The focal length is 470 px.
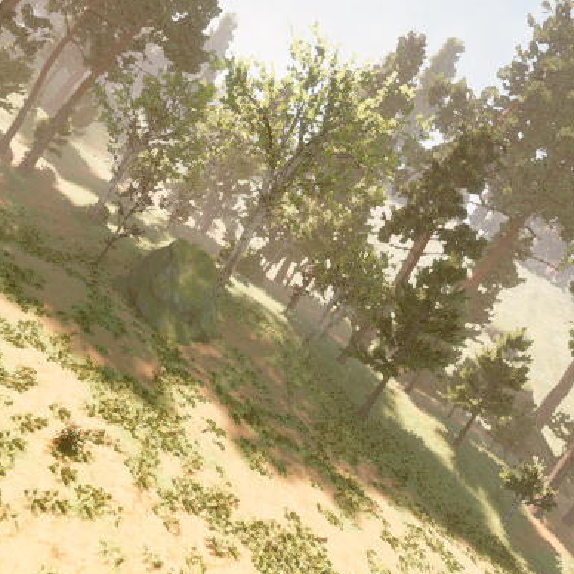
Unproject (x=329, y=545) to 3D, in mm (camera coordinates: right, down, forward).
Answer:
(1847, 10413, 20914)

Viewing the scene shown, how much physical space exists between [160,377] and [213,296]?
12.5 metres

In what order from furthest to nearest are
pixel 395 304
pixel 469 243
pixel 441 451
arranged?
pixel 441 451
pixel 469 243
pixel 395 304

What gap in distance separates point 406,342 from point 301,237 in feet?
66.8

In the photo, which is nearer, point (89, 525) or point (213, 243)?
point (89, 525)

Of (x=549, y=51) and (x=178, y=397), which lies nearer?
(x=178, y=397)

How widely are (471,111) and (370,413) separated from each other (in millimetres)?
37922

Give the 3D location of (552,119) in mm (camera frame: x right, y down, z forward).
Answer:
(32898, -20763, 54002)

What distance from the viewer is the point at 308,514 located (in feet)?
72.6

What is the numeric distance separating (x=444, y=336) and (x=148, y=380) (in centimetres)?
2101

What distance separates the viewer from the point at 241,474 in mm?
21594

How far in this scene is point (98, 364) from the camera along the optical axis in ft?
69.6

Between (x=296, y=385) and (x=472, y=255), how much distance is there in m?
18.3

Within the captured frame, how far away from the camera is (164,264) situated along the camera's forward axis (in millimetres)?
33618

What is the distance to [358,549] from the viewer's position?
21.9 meters

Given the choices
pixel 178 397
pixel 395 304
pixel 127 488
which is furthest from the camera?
pixel 395 304

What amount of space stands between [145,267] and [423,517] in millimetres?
23458

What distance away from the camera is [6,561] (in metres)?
11.4

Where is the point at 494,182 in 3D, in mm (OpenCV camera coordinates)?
(24478, -12316, 52723)

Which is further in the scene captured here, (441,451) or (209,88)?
(441,451)

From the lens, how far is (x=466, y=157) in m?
37.5

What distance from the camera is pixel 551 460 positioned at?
5525cm

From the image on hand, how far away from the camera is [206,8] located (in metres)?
39.9
